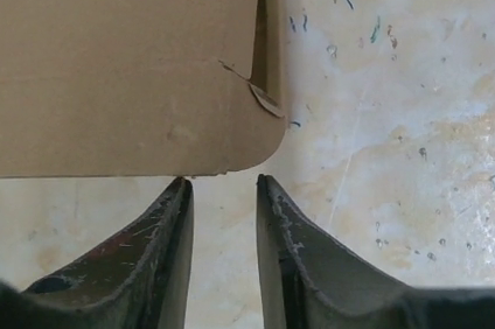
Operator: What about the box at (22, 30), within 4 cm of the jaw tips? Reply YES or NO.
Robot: NO
